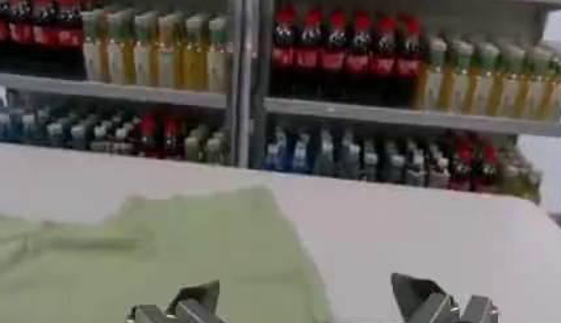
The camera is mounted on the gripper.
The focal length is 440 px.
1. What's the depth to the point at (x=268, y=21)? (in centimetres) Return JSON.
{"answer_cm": 123}
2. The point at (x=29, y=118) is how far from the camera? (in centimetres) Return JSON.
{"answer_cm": 138}
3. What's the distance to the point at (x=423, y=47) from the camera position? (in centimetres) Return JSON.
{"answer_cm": 125}
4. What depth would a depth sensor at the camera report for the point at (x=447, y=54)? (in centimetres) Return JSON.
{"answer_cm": 124}
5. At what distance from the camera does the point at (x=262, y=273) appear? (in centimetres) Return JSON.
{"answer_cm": 38}
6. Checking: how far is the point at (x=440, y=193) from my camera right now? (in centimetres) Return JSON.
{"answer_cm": 57}
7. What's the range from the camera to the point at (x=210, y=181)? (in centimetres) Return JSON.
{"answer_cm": 55}
